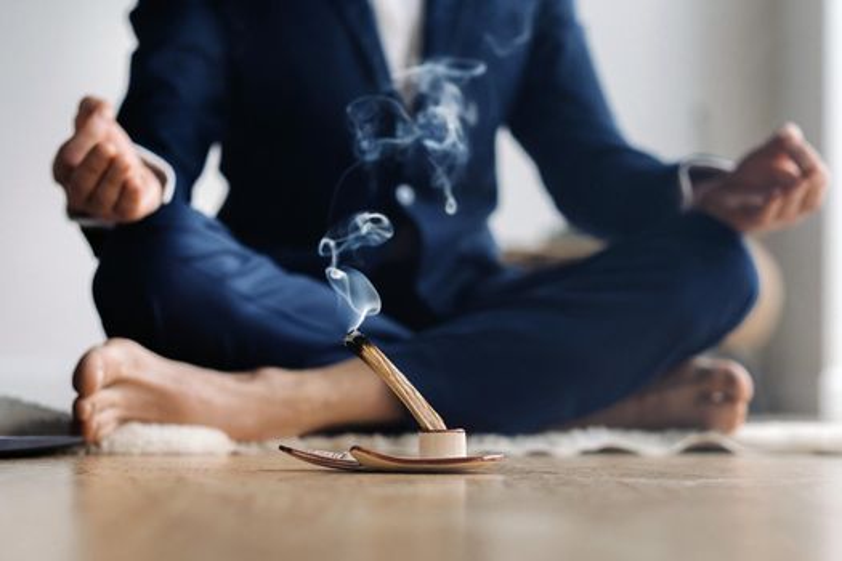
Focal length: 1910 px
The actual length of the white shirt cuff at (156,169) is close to 10 centimeters.
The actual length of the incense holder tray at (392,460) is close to 16 centimeters.
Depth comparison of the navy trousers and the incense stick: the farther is the navy trousers.
